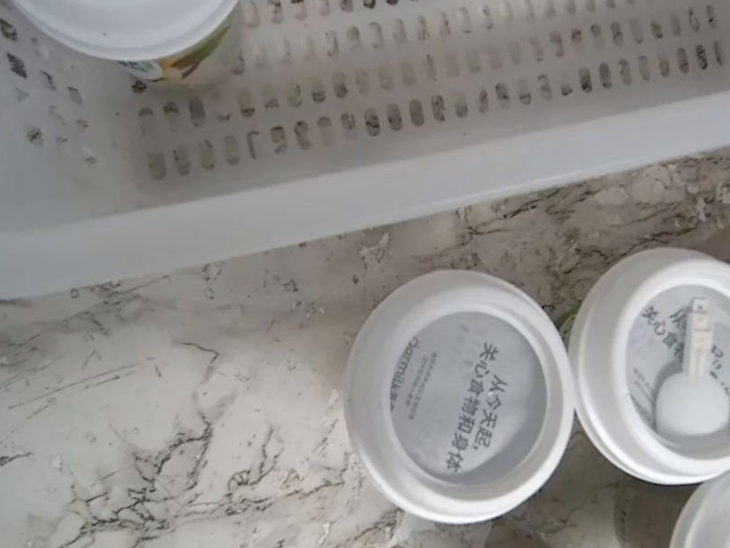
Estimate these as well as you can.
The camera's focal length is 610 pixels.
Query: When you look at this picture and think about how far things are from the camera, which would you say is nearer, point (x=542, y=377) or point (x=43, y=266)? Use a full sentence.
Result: Between point (x=542, y=377) and point (x=43, y=266), the one that comes first in depth is point (x=43, y=266).
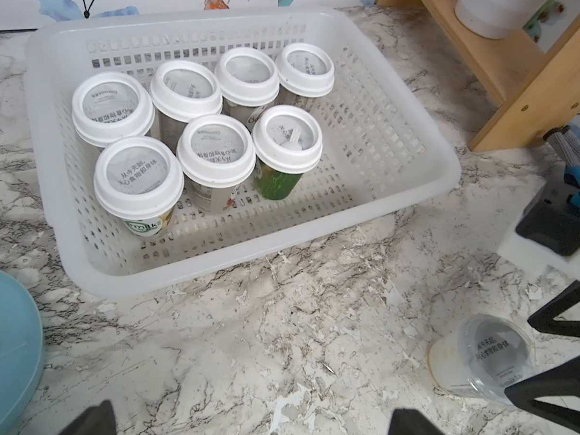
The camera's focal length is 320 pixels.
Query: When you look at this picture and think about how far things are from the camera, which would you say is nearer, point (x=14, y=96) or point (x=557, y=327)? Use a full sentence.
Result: Between point (x=14, y=96) and point (x=557, y=327), the one that comes first in depth is point (x=557, y=327).
